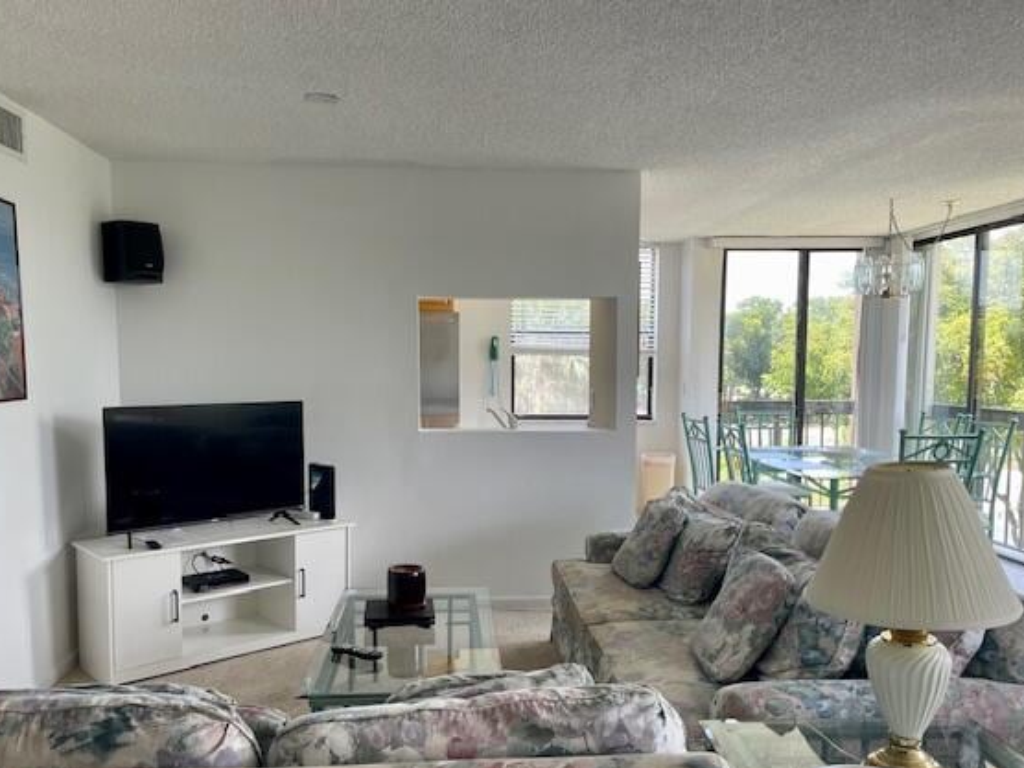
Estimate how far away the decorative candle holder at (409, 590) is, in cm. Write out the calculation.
Edges: (406, 563), (406, 611)
Actual span across the view ≈ 18.6 cm
Span in pixels = 611 - 563 = 48 px
Focal length ≈ 860 px
Depth = focal length * actual span / span in pixels = 860 * 18.6 / 48 = 333.3 cm
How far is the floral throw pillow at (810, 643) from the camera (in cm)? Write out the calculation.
Edges: (807, 605), (760, 679)
Actual span across the view ≈ 25.1 cm
Span in pixels = sqrt((807 - 760)^2 + (679 - 605)^2) = 88 px
Depth = focal length * actual span / span in pixels = 860 * 25.1 / 88 = 245.3 cm
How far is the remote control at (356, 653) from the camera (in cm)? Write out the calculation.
Edges: (329, 650), (383, 655)
Actual span across the view ≈ 18.4 cm
Span in pixels = sqrt((383 - 329)^2 + (655 - 650)^2) = 54 px
Depth = focal length * actual span / span in pixels = 860 * 18.4 / 54 = 293.0 cm
